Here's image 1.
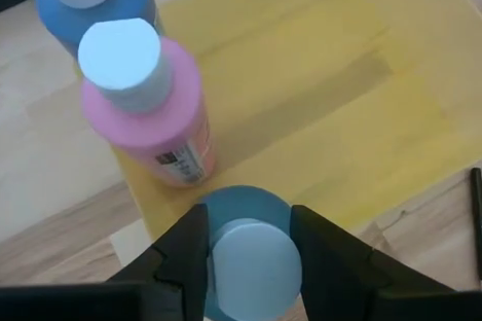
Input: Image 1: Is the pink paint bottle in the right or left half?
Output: Left.
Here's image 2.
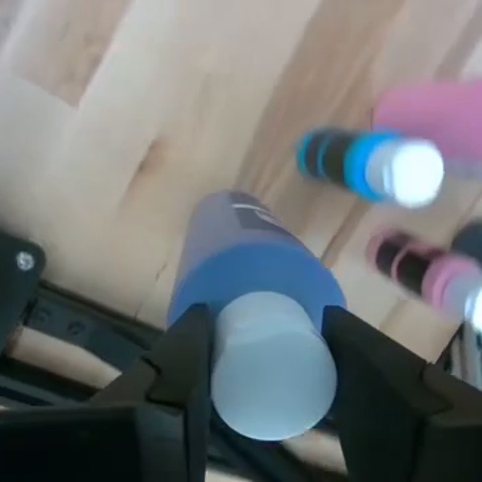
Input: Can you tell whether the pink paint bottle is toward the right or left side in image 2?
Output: Right.
